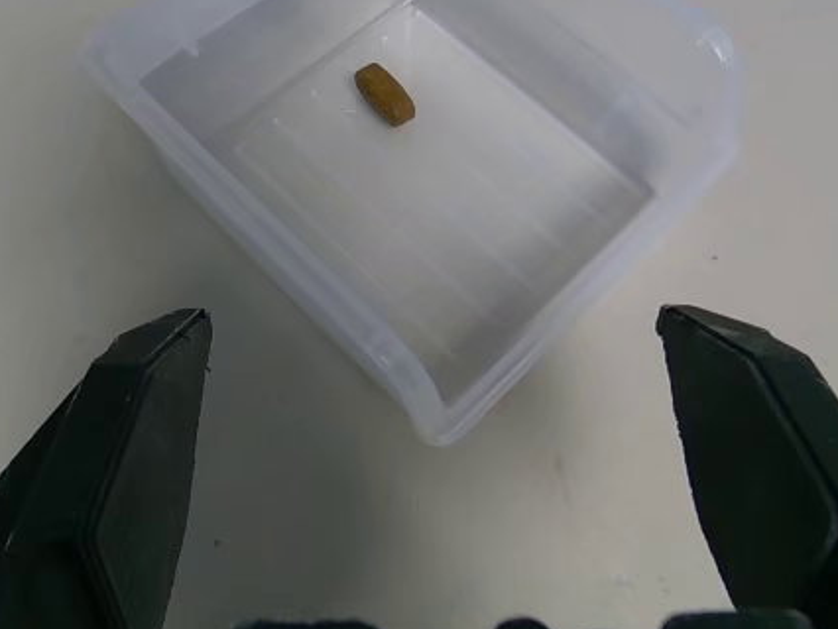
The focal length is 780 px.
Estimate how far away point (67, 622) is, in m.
0.080
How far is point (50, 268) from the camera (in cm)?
18.7
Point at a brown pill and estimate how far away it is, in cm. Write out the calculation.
Pixel: (386, 93)
Endpoints: (359, 69), (410, 120)
Size in pixels = √((410 − 359)² + (120 − 69)²) = 72 px
True size ≈ 2.0 cm
Distance from the camera = focal length × true size ÷ size in pixels = 780 × 2.0 ÷ 72 = 21.7 cm
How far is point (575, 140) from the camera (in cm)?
20.6
